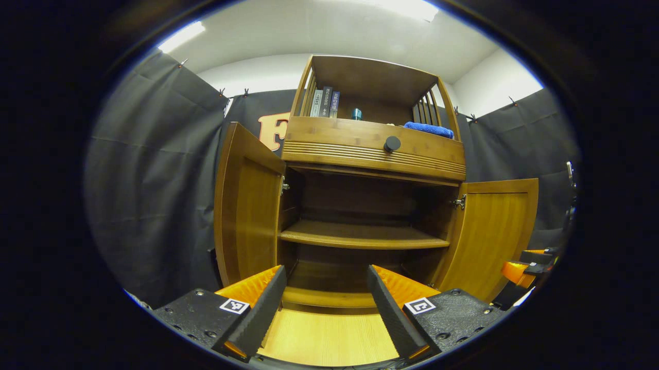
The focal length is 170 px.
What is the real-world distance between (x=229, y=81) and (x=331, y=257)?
70.20 inches

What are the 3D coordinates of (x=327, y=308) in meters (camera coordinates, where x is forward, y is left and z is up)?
(0.480, 0.008, -0.541)

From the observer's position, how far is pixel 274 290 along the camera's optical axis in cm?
10.1

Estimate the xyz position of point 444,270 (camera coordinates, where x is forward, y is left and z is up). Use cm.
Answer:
(36.6, -36.6, -30.3)

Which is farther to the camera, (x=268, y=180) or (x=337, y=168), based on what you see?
(x=337, y=168)

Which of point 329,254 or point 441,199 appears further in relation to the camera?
point 329,254

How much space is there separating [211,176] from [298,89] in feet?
2.769

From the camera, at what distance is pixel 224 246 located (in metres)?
0.139

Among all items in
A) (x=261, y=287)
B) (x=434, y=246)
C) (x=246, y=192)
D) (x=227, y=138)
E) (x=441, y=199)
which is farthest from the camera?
(x=441, y=199)

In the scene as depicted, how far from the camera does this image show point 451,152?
38.9 cm

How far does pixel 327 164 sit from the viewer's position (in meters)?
0.415

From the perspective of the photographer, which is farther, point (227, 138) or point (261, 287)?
point (227, 138)

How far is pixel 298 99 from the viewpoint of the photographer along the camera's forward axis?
1.505 feet

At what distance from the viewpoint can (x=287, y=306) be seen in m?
0.460

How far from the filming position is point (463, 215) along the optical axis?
35.3cm

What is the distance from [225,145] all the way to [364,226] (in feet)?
2.087

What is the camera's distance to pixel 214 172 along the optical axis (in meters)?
0.902

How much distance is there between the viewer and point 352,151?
1.328ft

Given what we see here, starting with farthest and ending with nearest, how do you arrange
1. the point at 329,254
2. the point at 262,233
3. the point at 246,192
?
1. the point at 329,254
2. the point at 262,233
3. the point at 246,192

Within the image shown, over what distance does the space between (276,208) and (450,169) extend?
49.7cm

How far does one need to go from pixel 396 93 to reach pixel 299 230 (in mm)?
821

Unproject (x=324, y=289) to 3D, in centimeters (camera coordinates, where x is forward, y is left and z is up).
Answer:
(57.1, 2.0, -49.5)

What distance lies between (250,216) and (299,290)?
546 millimetres
